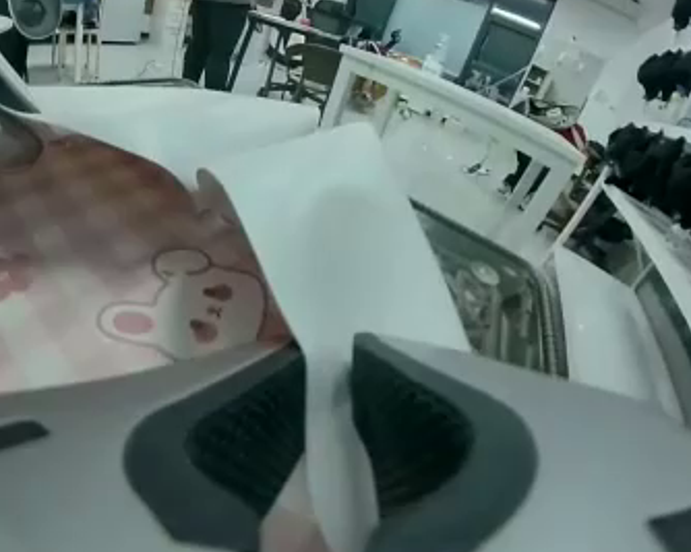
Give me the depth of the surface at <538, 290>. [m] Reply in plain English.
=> Approximately 0.29 m.
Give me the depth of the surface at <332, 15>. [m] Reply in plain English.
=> Approximately 2.24 m.
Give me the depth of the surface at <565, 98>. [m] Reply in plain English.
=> Approximately 3.13 m.
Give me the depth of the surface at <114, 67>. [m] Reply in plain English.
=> Approximately 1.93 m.
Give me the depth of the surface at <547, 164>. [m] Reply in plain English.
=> Approximately 0.73 m.
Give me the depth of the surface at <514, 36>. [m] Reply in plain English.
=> Approximately 3.33 m.
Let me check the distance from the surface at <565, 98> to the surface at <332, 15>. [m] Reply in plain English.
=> approx 3.19 m
